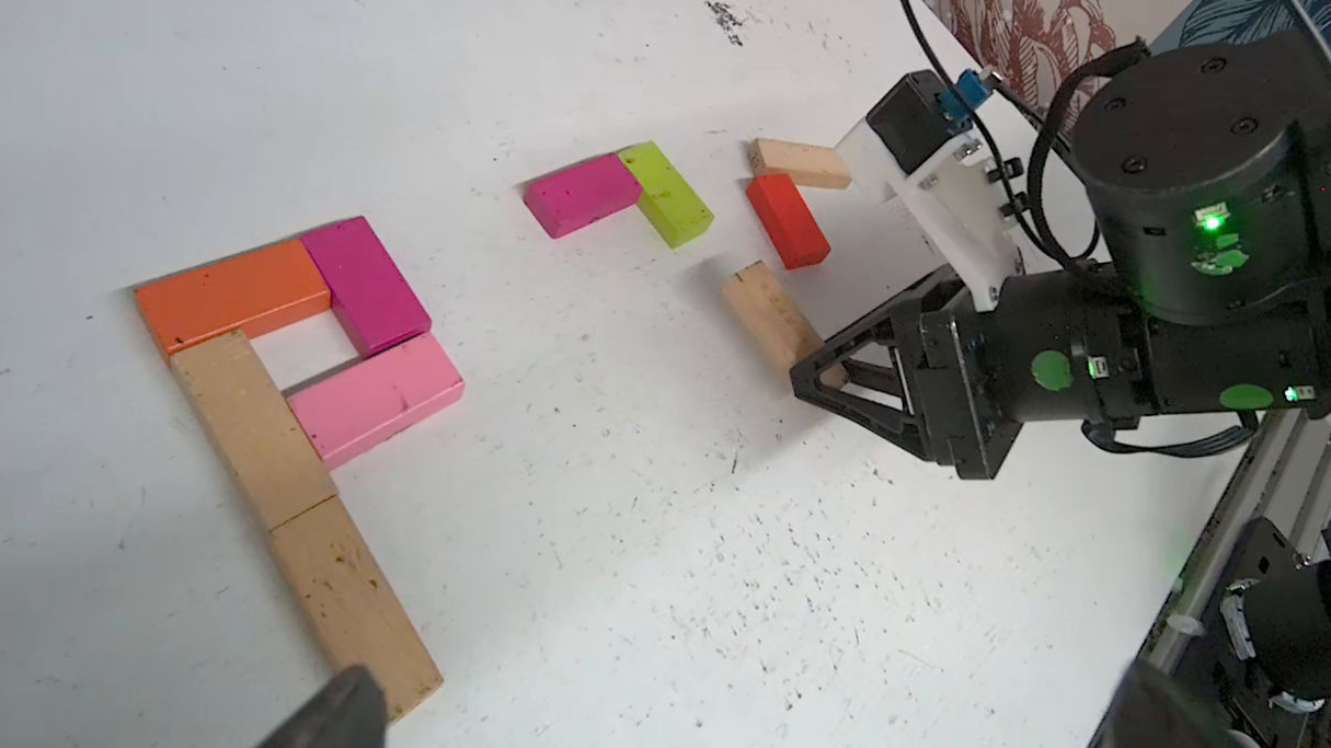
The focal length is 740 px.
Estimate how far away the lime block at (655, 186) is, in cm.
43.1
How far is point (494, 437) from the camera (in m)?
0.325
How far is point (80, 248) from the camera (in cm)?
29.2
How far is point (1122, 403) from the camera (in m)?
0.273
